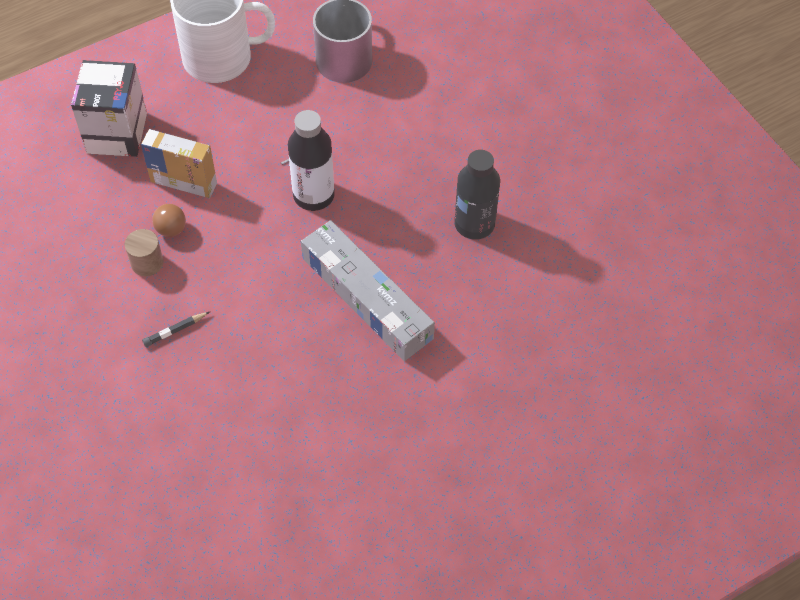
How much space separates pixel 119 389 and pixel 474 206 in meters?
0.459

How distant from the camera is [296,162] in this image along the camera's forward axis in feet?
5.133

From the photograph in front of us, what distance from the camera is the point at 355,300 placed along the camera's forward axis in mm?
1542

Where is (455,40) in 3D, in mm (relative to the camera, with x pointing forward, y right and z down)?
(1784, 74, -346)

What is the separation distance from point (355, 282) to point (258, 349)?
0.136 metres

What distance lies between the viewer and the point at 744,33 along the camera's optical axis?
8.957 ft

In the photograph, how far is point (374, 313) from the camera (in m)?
1.521

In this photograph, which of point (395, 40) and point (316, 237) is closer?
point (316, 237)

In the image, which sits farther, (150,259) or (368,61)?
(368,61)

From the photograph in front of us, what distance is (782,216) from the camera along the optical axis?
64.62 inches

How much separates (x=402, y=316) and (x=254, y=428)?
209 millimetres

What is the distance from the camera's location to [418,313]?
4.990 ft

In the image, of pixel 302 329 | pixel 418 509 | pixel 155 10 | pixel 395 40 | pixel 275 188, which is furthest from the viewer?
pixel 155 10

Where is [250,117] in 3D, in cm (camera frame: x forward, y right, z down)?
(171.5, -19.2, -23.4)

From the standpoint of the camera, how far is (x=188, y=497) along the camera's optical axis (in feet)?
4.744

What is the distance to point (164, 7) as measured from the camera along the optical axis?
108.50 inches

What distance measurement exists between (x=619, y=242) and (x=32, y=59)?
4.981ft
